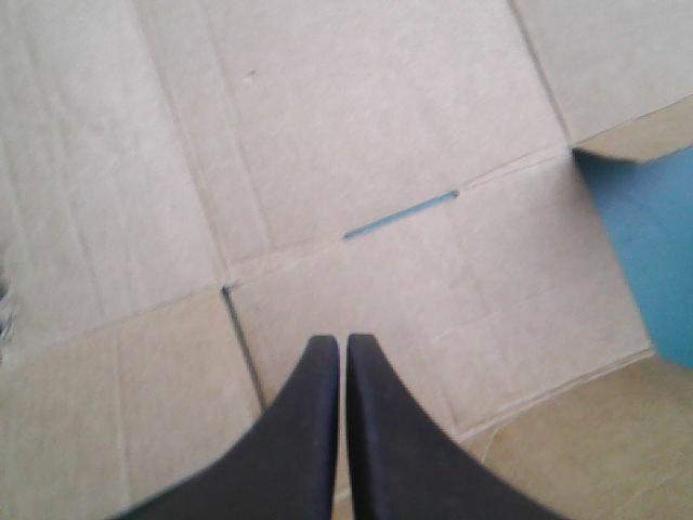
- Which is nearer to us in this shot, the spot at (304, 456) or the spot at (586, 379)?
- The spot at (304, 456) sits closer.
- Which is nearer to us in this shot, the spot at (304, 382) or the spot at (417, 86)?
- The spot at (304, 382) sits closer.
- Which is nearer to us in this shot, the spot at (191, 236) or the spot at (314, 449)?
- The spot at (314, 449) sits closer.
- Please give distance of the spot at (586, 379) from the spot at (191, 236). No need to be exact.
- Just about 19 centimetres.
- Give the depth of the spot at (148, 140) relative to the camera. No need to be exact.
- Depth: 26 centimetres.
